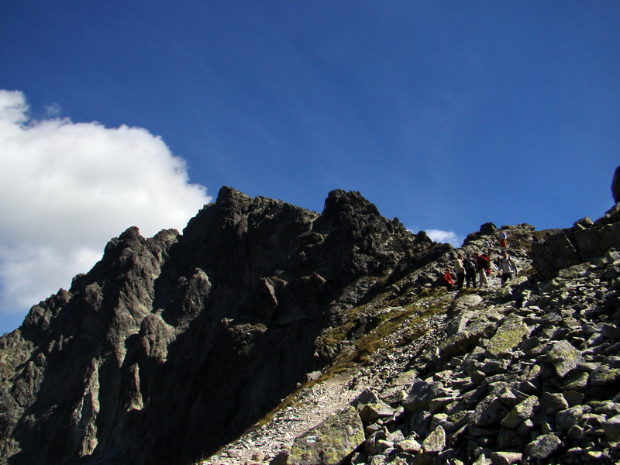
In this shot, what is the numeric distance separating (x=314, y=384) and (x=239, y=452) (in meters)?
8.51

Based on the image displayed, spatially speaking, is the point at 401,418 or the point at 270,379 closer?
the point at 401,418

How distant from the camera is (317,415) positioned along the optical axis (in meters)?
18.3

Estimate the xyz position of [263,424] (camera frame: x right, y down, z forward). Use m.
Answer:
(-1.88, 7.85, 19.16)

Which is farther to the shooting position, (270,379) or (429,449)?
(270,379)

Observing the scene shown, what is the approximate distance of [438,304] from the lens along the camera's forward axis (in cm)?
3097

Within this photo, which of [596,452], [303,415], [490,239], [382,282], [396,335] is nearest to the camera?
[596,452]

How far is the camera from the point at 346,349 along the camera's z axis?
106 feet

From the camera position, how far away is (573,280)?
55.7 ft

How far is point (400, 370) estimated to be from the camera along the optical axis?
1946 centimetres

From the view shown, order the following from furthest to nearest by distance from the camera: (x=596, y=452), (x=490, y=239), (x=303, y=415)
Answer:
1. (x=490, y=239)
2. (x=303, y=415)
3. (x=596, y=452)

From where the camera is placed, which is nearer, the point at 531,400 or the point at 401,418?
the point at 531,400

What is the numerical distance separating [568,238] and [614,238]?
7.47 feet

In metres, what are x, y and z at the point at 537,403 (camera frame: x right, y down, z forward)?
(4.42, 3.32, 9.22)

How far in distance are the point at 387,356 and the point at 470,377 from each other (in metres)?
10.8

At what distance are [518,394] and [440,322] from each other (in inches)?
620

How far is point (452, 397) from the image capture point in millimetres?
11293

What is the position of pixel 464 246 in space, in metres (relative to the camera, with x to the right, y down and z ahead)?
(17.00, 1.59, 52.00)

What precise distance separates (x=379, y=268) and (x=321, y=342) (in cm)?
3695

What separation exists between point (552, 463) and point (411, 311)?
2466 centimetres

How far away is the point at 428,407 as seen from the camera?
11.6 meters

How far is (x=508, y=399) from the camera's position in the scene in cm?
952

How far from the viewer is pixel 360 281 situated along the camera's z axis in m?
70.0
